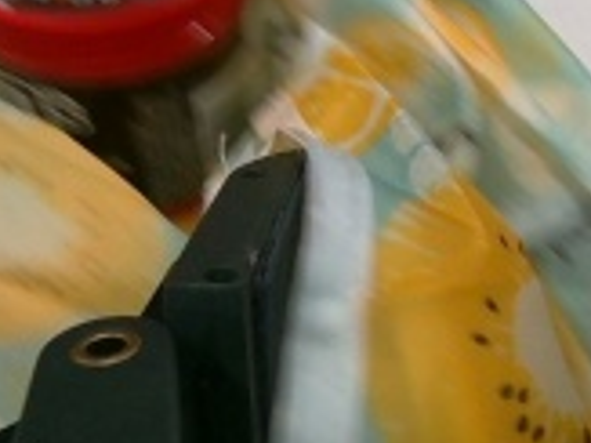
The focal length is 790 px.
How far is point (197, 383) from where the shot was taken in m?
0.078

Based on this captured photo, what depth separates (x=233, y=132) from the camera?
183 mm

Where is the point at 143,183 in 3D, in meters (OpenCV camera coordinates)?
(-0.034, -0.009, 0.184)

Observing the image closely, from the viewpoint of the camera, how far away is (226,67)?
0.173m

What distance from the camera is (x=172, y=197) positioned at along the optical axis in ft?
0.615

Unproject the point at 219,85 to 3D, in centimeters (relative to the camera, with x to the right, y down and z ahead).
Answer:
(-1.6, -3.0, 17.5)

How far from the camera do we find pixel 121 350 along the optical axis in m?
0.073

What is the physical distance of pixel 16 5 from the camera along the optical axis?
151 mm

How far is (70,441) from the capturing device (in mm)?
61

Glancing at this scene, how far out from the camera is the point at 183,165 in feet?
0.600

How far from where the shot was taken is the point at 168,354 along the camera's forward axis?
7.0cm

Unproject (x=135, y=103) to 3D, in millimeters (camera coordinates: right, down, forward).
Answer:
(-32, -25, 168)
